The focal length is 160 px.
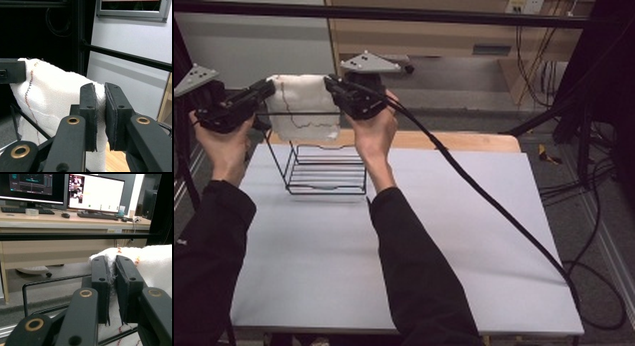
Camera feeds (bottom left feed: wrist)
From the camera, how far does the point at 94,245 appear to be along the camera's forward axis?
154.9 cm

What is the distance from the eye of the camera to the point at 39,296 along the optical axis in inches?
59.99

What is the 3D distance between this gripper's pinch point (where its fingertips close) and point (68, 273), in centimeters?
186.6

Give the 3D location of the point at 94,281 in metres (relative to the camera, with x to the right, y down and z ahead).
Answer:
(0.004, 0.011, 0.080)

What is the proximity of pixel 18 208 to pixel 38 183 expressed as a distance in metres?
0.30

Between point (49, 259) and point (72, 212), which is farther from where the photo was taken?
point (72, 212)

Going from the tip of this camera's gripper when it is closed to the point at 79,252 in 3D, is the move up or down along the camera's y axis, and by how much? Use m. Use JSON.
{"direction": "up", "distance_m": 0.080}

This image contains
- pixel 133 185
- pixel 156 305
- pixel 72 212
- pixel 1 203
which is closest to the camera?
pixel 156 305

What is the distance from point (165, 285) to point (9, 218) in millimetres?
1207

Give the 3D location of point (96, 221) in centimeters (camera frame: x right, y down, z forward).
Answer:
(10.7, -36.3, 147.2)

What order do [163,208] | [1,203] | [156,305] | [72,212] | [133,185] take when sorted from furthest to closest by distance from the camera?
1. [133,185]
2. [72,212]
3. [1,203]
4. [163,208]
5. [156,305]

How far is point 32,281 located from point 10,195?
34.36 inches

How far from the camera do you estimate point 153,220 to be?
1357 millimetres

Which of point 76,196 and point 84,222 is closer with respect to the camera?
point 84,222

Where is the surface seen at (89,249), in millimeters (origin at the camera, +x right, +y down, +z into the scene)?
(41, -103, 1548)

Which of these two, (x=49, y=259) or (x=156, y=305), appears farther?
(x=49, y=259)

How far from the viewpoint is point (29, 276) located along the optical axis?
1814mm

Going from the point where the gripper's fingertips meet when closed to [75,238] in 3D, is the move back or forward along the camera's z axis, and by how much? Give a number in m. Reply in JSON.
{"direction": "forward", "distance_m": 0.933}

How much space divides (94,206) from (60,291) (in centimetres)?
98.2

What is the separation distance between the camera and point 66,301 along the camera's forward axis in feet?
4.97

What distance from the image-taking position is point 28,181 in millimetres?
1424

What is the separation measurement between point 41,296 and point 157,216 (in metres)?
1.31

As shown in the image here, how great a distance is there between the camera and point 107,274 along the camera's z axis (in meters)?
0.09

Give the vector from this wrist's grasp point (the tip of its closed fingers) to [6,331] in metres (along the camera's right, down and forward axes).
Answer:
(-0.590, 0.512, 1.042)

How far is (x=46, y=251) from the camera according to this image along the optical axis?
1.38m

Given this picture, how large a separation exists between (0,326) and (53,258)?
66.1 cm

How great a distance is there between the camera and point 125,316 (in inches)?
3.08
